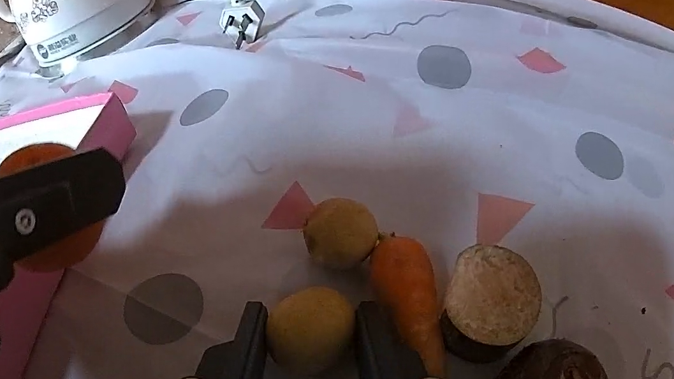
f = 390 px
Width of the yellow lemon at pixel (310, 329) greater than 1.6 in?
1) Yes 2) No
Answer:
2
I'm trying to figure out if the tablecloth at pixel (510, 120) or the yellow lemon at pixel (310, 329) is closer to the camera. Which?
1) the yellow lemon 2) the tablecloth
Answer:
1
